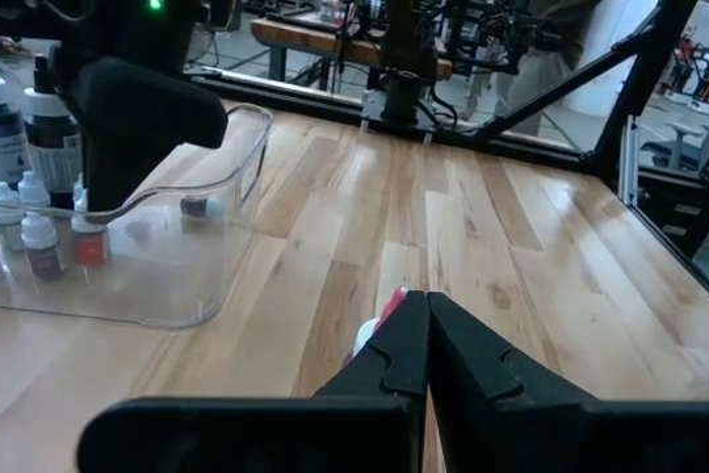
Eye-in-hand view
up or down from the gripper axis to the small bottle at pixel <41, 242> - down
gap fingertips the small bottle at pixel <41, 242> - 25.9 centimeters
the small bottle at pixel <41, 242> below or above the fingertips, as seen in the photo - above
